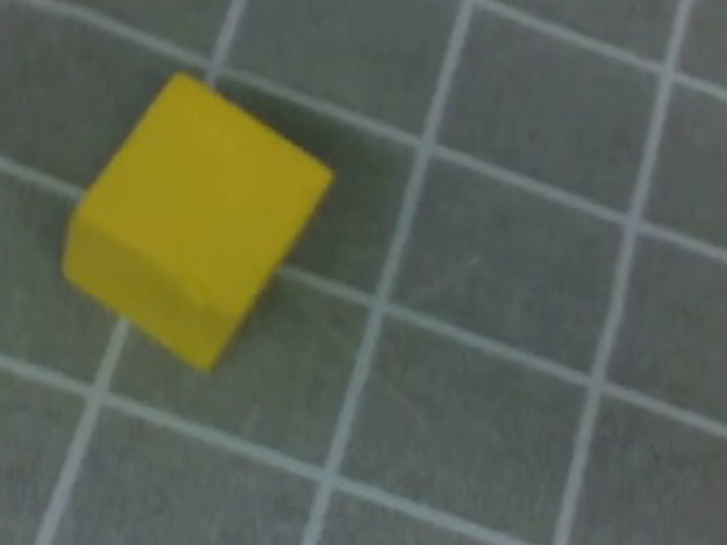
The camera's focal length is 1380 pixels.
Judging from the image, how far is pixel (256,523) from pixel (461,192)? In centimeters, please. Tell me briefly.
Close to 8.4 cm.
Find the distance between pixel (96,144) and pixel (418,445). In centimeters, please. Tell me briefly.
It comes to 8.7 cm.
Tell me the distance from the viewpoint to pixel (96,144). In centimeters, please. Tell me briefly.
I'd say 27.4 cm.
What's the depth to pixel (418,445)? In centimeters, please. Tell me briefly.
Roughly 27.1 cm.
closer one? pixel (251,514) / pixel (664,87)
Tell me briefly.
Pixel (251,514) is nearer the lens.
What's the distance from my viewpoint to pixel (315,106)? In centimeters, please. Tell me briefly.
Its depth is about 29.2 cm.
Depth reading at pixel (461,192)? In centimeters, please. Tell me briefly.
Somewhere near 29.4 cm.
